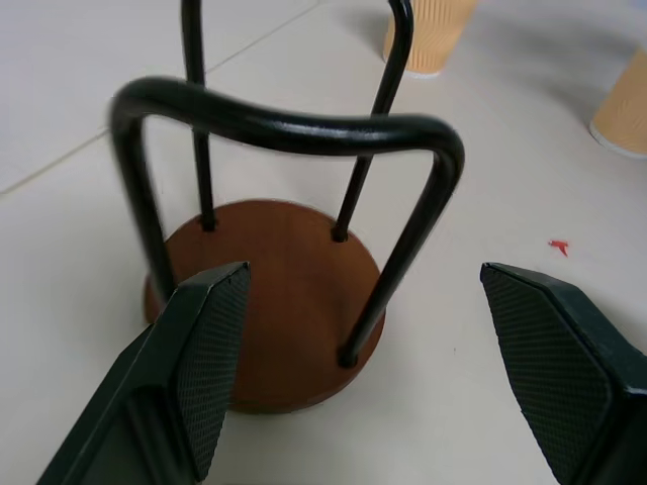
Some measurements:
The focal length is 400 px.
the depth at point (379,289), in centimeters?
About 12.0 cm.
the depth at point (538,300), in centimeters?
About 7.7 cm.
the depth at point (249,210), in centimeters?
About 20.8 cm.
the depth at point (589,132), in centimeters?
About 33.3 cm.
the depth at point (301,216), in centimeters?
About 21.2 cm.
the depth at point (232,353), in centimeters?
About 8.7 cm.
